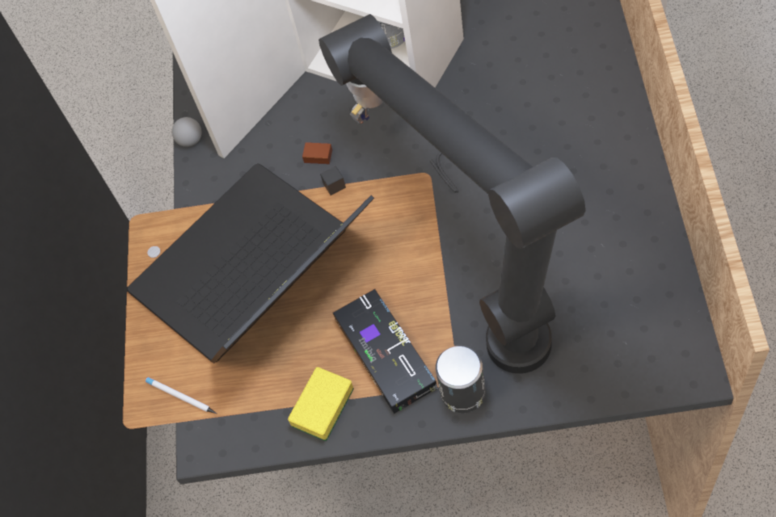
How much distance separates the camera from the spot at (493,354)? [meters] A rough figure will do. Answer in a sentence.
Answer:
The distance from the camera to the spot at (493,354) is 1.8 m.
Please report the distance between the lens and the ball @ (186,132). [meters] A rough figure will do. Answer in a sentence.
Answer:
The distance between the lens and the ball @ (186,132) is 2.1 m.
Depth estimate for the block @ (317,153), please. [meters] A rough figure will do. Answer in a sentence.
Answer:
Judging by eye, the block @ (317,153) is 2.1 m from the camera.
